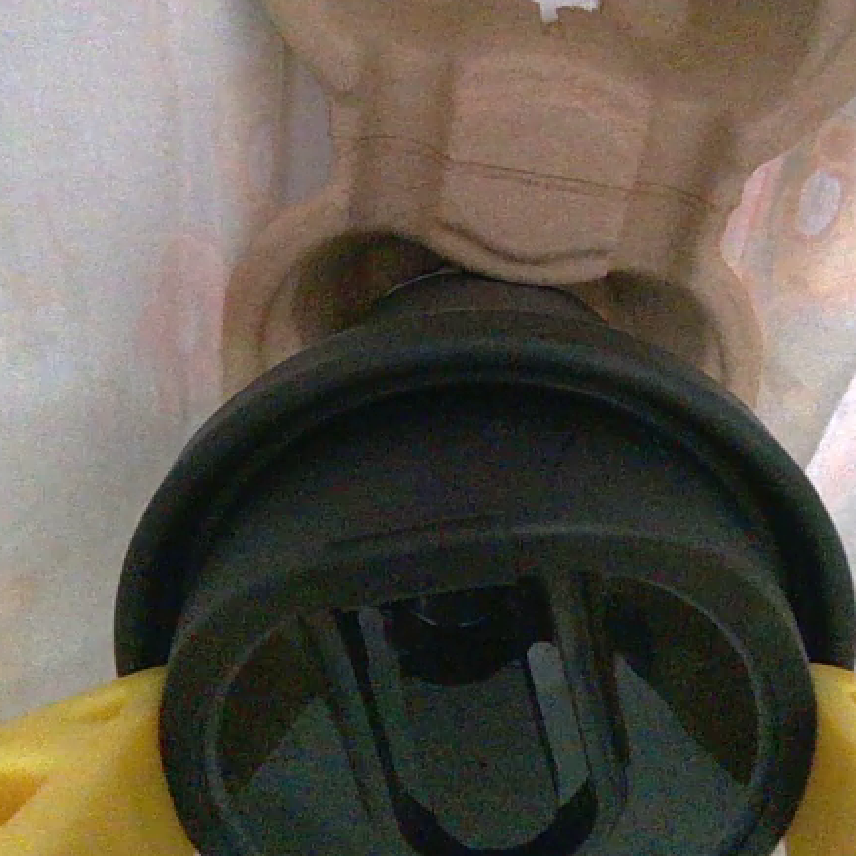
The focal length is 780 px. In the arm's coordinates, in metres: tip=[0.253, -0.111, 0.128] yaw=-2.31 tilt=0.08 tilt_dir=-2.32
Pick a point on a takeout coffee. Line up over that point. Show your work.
Takeout coffee: pixel (476, 622)
Where the gripper would land: (489, 711)
Error right in the image ≈ -0.001 m
Error up in the image ≈ 0.018 m
Image right, in the arm's axes = (cos(yaw), sin(yaw)) = (cos(-2.31), sin(-2.31)) = (-0.674, -0.739)
Image up, in the arm's axes = (-sin(yaw), cos(yaw)) = (0.739, -0.674)
Move = error right · image right + error up · image up = -0.001 · (-0.674, -0.739) + 0.018 · (0.739, -0.674) = (0.014, -0.011) m
New position = tip + move = (0.253, -0.111) + (0.014, -0.011) = (0.267, -0.122) m
Distance to move = √(0.014² + (-0.011)²) = 0.018 m
Lined up to begin with (within 0.02 m)? 0.018 < 0.02, so yes
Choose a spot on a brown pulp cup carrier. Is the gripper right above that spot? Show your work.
Brown pulp cup carrier: pixel (535, 129)
Where the gripper would land: (489, 711)
Error right in the image ≈ 0.015 m
Error up in the image ≈ 0.059 m
Image right, in the arm's axes = (cos(yaw), sin(yaw)) = (cos(-2.31), sin(-2.31)) = (-0.674, -0.739)
Image up, in the arm's axes = (-sin(yaw), cos(yaw)) = (0.739, -0.674)
Move = error right · image right + error up · image up = 0.015 · (-0.674, -0.739) + 0.059 · (0.739, -0.674) = (0.033, -0.051) m
New position = tip + move = (0.253, -0.111) + (0.033, -0.051) = (0.286, -0.162) m
Distance to move = √(0.033² + (-0.051)²) = 0.061 m
Lined up (within 0.02 m)? 0.061 ≥ 0.02, so no
